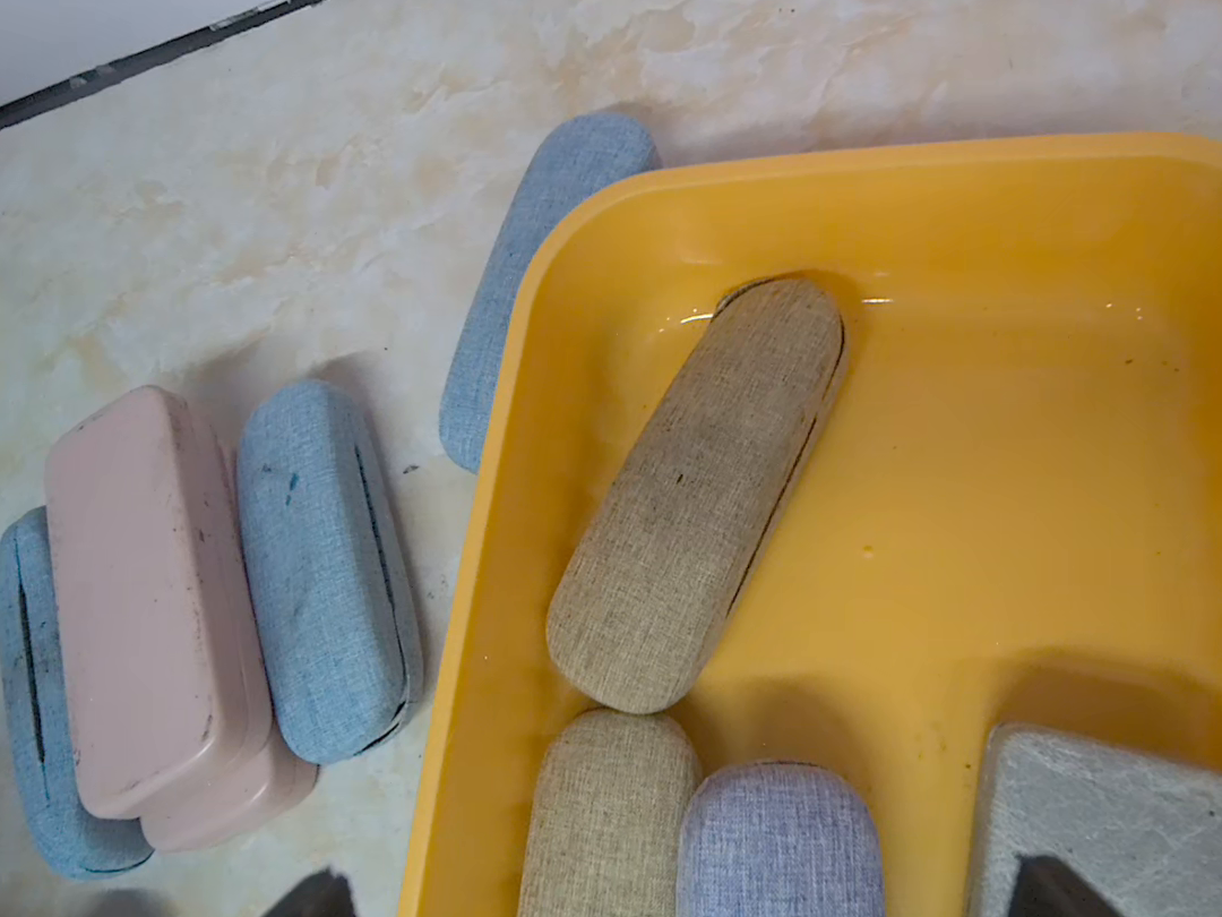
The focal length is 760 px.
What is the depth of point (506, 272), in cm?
32.9
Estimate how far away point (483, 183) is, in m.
0.399
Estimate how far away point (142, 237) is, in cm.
47.3
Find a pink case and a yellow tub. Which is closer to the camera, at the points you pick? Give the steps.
Pink case: at (163, 666), depth ≈ 30.0 cm
Yellow tub: at (1084, 539), depth ≈ 26.6 cm
Depths: 26.6 < 30.0
Closer to the camera: yellow tub
